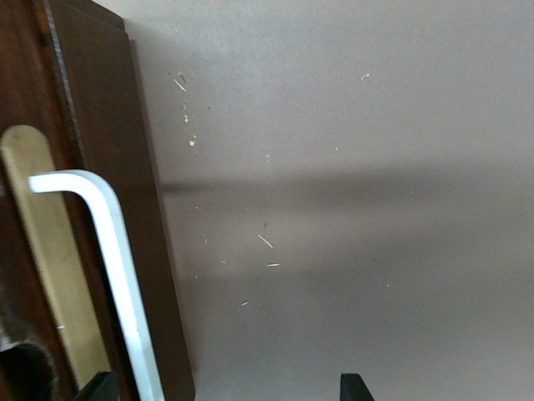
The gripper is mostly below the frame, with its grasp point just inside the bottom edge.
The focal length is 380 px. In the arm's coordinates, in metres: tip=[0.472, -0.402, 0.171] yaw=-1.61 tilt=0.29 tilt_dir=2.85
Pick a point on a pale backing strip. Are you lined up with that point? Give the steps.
Pale backing strip: pixel (56, 294)
Going straight down, the gripper lands at: (255, 237)
Error right in the image ~ -0.079 m
Error up in the image ~ 0.034 m (measured parallel to the ground, though from here the point appears below the landing spot)
Image right, in the arm's axes = (cos(yaw), sin(yaw)) = (cos(-1.61), sin(-1.61)) = (-0.039, -0.999)
Image up, in the arm's axes = (-sin(yaw), cos(yaw)) = (0.999, -0.039)
Move = error right * image right + error up * image up = -0.079 * (-0.039, -0.999) + 0.034 * (0.999, -0.039) = (0.037, 0.078) m
Goal = tip + move = (0.472, -0.402) + (0.037, 0.078) = (0.509, -0.324) m
Distance to move = sqrt(0.037**2 + 0.078**2) = 0.086 m
Lined up (within 0.02 m)? 0.086 >= 0.02, so no
